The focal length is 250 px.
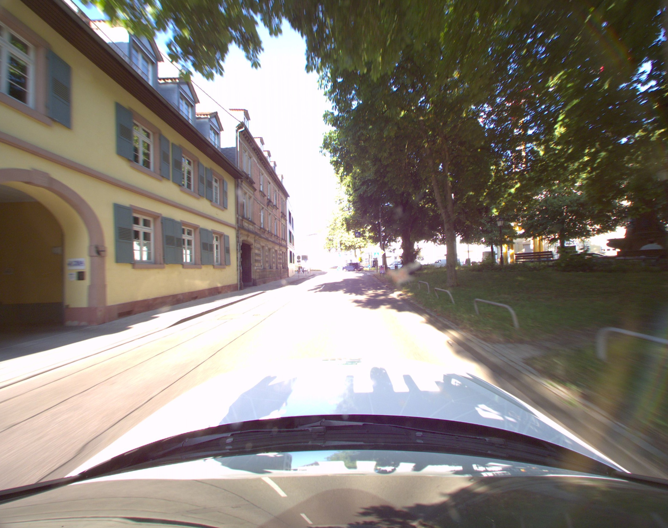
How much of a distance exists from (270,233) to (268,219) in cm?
150

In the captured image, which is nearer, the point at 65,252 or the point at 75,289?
the point at 75,289

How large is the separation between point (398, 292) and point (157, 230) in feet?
35.9

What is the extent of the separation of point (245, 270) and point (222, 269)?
594 centimetres

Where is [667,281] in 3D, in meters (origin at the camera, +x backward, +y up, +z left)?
(-6.77, -0.50, -8.92)

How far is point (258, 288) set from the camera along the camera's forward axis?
18.7 metres

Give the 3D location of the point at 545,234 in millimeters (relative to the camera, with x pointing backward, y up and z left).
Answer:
(-25444, 2852, -21100)

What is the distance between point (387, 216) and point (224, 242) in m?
15.6

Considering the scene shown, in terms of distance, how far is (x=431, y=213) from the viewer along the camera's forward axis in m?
19.6

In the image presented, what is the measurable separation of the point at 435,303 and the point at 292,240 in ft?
115

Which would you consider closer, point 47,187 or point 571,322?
point 571,322

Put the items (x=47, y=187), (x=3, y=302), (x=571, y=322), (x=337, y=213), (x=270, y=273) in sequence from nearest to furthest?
(x=571, y=322), (x=47, y=187), (x=3, y=302), (x=270, y=273), (x=337, y=213)

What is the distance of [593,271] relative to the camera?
932cm

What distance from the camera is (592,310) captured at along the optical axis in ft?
17.7

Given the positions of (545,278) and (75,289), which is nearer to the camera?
(75,289)

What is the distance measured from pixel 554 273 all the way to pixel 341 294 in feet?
29.8

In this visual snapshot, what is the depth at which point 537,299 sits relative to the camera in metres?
7.00

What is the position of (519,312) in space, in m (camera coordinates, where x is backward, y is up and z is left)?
(-5.78, -1.14, -4.18)

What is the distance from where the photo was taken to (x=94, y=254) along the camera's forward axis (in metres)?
7.38

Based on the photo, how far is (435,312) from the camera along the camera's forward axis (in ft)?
23.0

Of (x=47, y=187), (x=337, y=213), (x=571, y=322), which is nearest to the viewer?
(x=571, y=322)

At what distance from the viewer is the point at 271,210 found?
26661 millimetres

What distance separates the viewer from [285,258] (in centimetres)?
3377
